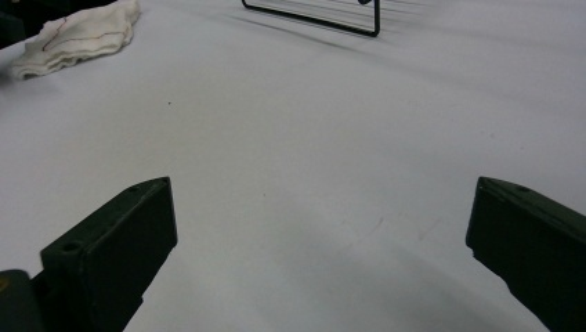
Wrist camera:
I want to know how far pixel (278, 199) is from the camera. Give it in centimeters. Close to 16.1 cm.
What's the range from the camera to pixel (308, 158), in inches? Maybe 7.0 in.
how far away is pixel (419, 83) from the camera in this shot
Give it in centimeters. It's 20.3 cm away.
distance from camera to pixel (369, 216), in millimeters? It's about 143 mm away.
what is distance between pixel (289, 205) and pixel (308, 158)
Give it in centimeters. Approximately 3.4 cm.
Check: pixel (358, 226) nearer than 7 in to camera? yes
